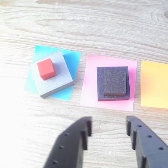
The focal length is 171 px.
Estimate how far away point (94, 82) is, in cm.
34.6
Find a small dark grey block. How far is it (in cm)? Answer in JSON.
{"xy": [115, 82], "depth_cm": 31.2}
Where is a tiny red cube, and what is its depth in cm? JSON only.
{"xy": [47, 69], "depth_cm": 30.6}
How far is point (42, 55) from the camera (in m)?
0.361
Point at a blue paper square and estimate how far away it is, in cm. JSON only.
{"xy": [72, 60], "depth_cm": 36.1}
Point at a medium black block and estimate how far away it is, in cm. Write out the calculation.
Position in the image: (101, 84)
Endpoints: (112, 67), (114, 100)
Span in pixels = √((114 − 112)² + (100 − 67)²) = 33 px
Real span ≈ 6.4 cm
Distance = focal length × real span ÷ span in pixels = 171 × 6.4 ÷ 33 = 33.2 cm
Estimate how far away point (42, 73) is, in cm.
30.2
